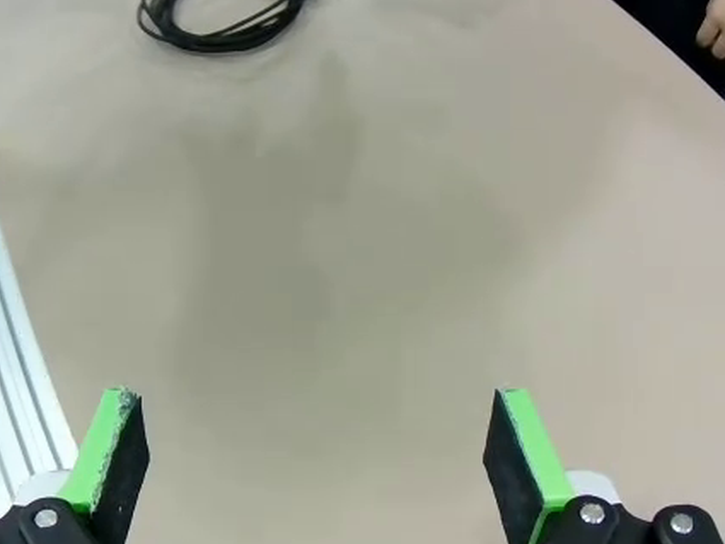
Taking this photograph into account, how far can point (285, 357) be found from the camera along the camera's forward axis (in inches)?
15.61

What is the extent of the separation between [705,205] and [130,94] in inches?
19.37

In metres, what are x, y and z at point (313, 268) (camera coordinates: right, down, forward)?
(-0.034, -0.002, 0.424)

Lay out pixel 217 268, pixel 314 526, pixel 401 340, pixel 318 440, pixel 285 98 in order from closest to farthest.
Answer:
1. pixel 314 526
2. pixel 318 440
3. pixel 401 340
4. pixel 217 268
5. pixel 285 98

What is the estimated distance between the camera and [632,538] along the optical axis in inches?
3.75

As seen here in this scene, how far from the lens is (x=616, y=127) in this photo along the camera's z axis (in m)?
0.470

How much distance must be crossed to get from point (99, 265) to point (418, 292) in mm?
233

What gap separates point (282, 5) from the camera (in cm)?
54.4

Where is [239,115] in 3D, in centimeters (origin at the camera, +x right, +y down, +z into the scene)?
(-9.9, -12.8, 48.7)

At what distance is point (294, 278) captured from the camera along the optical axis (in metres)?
0.421

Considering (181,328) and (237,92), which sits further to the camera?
(237,92)

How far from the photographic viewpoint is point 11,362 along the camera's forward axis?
550 mm

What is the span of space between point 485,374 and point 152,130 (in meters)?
0.326

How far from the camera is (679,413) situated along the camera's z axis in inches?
14.55

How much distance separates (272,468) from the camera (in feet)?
1.198

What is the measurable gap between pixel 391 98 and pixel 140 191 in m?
0.214

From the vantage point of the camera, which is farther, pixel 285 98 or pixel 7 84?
pixel 7 84

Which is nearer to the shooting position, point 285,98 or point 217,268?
point 217,268

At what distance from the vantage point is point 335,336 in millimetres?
402

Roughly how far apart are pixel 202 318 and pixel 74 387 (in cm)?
10.4

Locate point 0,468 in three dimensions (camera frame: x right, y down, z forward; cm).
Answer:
(-34.3, 19.4, 50.4)

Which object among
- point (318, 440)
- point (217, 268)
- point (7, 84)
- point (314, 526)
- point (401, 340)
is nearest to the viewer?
point (314, 526)

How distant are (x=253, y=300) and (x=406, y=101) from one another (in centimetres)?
20.5
